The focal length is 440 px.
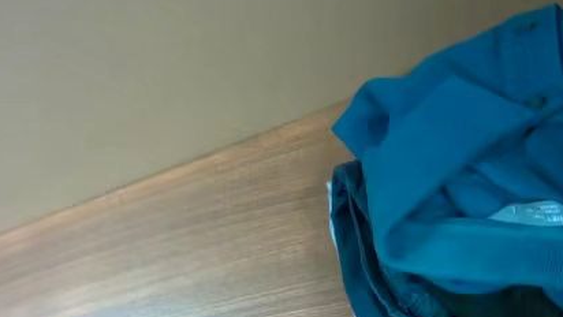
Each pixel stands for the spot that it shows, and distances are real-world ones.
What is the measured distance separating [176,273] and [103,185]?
0.671 feet

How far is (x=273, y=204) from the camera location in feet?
1.67

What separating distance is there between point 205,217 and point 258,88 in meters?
0.17

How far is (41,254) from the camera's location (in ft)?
2.08

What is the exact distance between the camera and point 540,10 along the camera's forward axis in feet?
0.96

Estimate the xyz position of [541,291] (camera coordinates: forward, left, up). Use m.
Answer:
(0.227, -0.140, -0.071)

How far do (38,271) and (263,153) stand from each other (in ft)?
1.18

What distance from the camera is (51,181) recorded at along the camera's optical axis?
0.62m

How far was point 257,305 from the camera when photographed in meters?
0.45

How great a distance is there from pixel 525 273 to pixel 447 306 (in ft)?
0.19

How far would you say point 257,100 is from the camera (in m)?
0.54

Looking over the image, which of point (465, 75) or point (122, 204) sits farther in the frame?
point (122, 204)

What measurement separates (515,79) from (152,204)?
46.6 cm

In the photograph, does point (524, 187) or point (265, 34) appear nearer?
point (524, 187)

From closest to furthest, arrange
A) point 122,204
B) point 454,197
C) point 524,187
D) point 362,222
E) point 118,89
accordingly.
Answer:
point 524,187 → point 454,197 → point 362,222 → point 118,89 → point 122,204

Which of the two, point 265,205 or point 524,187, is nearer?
point 524,187

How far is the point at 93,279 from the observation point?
0.56 m

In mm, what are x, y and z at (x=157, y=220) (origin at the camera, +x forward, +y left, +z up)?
(571, 158, -80)

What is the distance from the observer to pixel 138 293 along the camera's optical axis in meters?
0.52

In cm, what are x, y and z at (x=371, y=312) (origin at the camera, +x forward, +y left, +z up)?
(30.2, -6.3, -10.8)

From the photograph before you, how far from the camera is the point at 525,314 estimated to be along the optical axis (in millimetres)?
230

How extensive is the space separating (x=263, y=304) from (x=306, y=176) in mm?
150

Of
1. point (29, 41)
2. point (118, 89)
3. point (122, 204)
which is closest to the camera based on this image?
point (29, 41)
